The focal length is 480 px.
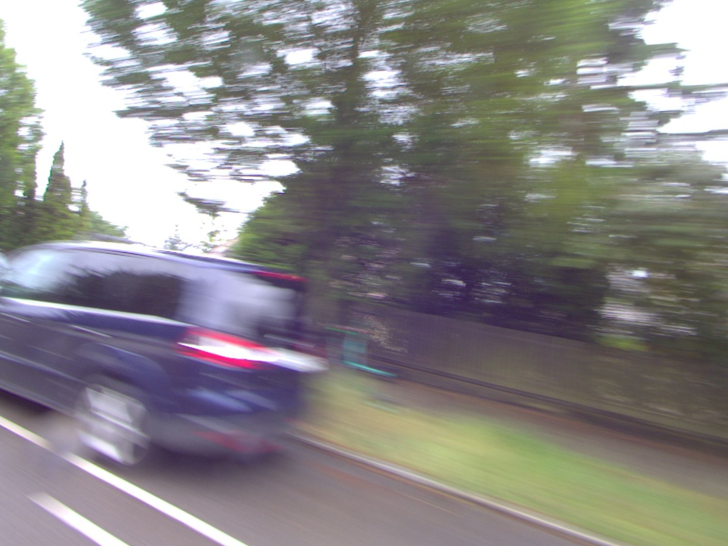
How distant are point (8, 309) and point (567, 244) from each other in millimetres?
7825

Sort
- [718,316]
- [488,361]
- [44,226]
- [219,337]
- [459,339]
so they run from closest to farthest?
[219,337] < [718,316] < [488,361] < [459,339] < [44,226]

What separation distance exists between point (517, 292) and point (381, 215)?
17.1ft

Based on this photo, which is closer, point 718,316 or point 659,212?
point 659,212

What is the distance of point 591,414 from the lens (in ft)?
25.9

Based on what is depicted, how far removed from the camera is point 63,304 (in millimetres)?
4063

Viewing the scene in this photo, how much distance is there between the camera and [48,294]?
166 inches

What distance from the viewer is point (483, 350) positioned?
900cm

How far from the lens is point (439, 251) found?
9537mm

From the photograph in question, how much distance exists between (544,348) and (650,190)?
3383mm

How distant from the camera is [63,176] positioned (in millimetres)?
16087

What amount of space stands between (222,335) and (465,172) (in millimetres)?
2828

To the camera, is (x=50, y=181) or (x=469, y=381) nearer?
(x=469, y=381)

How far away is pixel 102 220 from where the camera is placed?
26.2 metres

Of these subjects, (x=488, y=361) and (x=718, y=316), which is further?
(x=488, y=361)

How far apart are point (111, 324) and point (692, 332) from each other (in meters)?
7.67

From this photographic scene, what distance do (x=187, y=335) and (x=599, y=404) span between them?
276 inches

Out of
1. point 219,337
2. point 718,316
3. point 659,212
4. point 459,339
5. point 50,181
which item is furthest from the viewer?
point 50,181

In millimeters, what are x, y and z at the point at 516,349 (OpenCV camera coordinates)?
(3117, 1506, 9971)

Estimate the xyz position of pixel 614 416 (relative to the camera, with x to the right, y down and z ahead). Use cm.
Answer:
(401, 222, 785)

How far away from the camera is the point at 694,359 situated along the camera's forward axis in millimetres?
7899

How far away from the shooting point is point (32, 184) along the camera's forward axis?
17224mm

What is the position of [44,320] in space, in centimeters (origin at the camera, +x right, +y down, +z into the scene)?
(-275, 39, 407)
